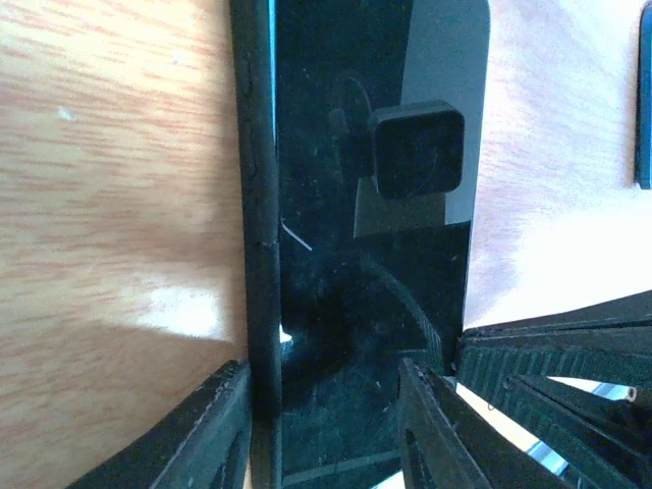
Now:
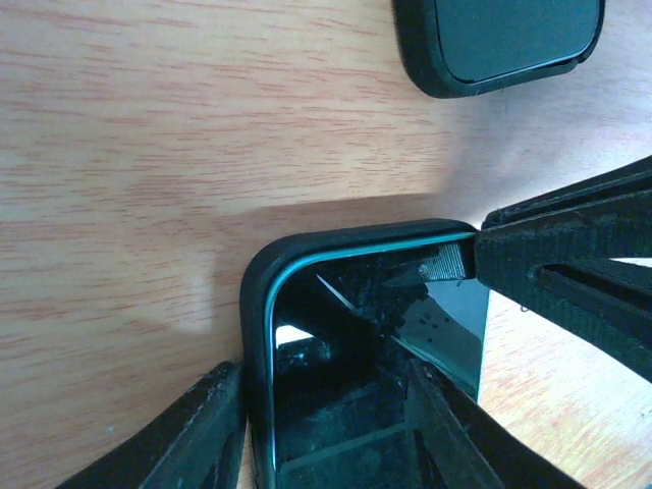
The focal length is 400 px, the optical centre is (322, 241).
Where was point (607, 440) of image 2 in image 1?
hidden
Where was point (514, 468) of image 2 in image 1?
on the gripper
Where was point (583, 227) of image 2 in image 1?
moved
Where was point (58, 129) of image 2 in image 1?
out of view
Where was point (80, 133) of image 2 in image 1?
out of view
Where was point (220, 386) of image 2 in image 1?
on the gripper
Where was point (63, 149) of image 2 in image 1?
out of view
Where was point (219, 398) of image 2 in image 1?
on the gripper
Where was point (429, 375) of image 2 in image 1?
on the gripper
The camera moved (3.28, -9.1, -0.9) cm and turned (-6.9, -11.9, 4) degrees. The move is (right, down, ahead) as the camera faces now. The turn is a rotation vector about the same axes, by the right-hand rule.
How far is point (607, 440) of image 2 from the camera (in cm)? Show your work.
In image 1: hidden, so can't triangulate
Estimated depth ≈ 23.1 cm
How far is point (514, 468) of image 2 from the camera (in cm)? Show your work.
In image 1: it moves with the camera, so can't triangulate
Estimated depth ≈ 5.2 cm
